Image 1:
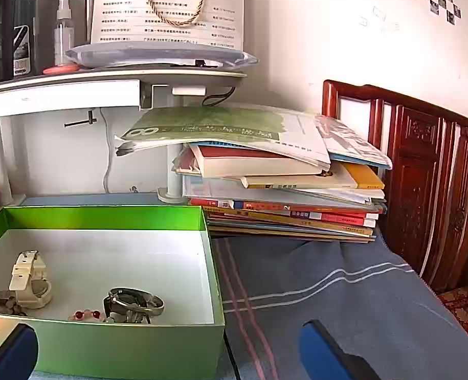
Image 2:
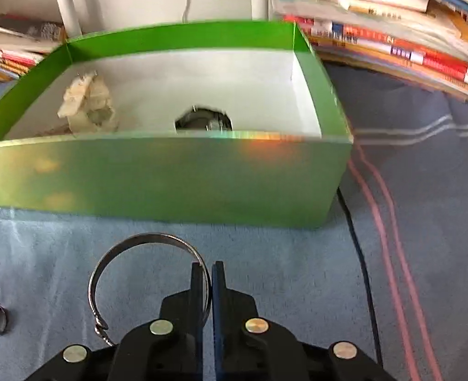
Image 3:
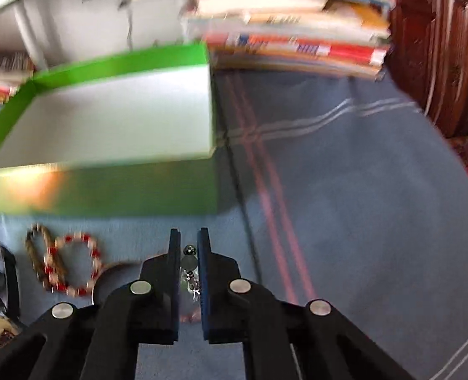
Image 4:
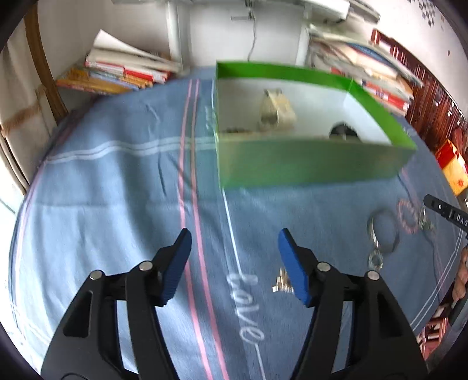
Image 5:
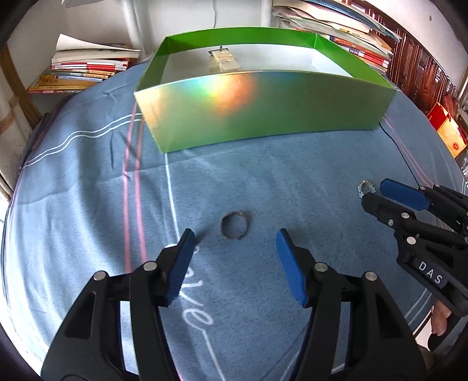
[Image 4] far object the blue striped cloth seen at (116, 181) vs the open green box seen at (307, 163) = The blue striped cloth.
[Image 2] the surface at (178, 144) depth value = 13.0cm.
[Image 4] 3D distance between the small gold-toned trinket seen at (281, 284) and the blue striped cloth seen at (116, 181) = 21.5cm.
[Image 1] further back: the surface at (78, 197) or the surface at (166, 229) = The surface at (78, 197).
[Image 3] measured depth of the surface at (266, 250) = 20.1cm.
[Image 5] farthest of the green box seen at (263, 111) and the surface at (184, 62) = The surface at (184, 62).
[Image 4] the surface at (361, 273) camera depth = 13.7cm.
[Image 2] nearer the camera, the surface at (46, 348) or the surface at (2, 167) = The surface at (46, 348).
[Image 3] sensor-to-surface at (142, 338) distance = 6.4cm.
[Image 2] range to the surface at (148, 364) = 6.0cm.
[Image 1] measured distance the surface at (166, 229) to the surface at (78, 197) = 30.1cm.
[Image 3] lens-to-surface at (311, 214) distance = 22.0cm.
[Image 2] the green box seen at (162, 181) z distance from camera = 15.1cm.
